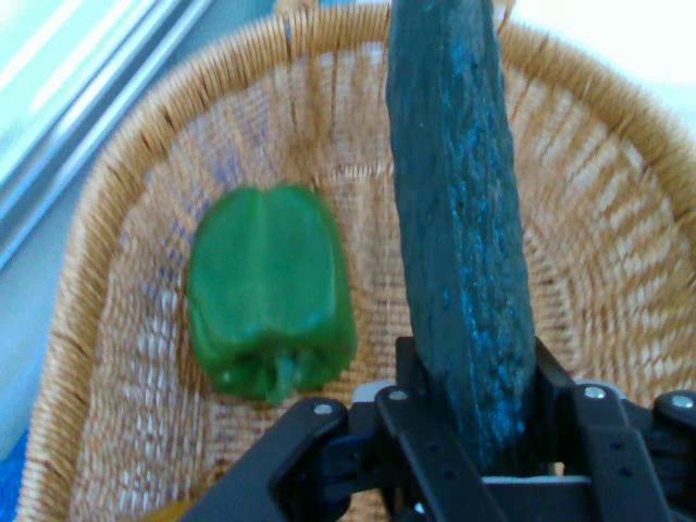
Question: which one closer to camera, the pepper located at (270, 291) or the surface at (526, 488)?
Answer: the surface at (526, 488)

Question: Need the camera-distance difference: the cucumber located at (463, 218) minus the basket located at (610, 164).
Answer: -16.3 centimetres

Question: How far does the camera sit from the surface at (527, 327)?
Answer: 14.9 centimetres

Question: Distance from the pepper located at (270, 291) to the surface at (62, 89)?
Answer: 25.6 centimetres

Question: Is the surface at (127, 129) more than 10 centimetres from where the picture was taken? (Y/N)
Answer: Y

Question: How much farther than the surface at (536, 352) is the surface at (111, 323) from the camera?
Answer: 11.6 centimetres

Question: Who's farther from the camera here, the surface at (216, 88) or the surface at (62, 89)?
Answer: the surface at (62, 89)

